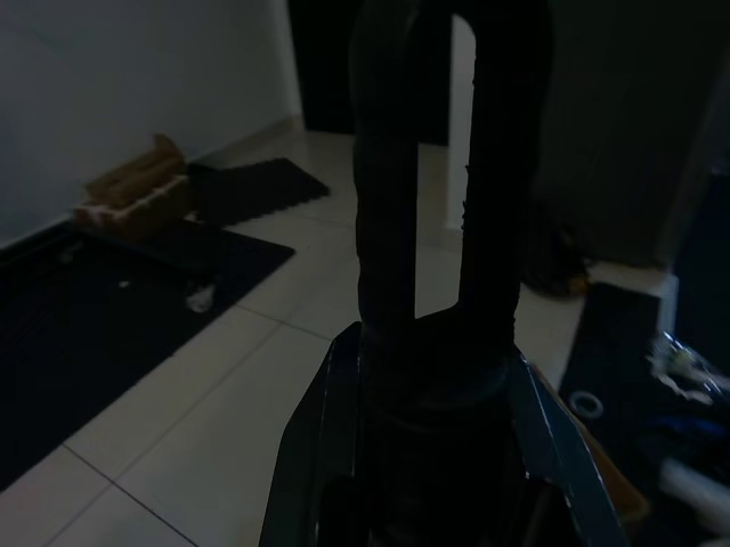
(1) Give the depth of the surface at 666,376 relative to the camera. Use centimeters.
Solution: 107.1
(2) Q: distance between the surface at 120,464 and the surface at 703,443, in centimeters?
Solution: 119.7
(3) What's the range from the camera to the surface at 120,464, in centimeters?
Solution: 98.6
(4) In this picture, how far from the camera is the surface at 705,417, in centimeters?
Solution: 97.9
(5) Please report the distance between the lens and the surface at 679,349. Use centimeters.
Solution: 108.9
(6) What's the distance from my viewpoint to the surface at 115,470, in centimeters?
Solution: 97.6
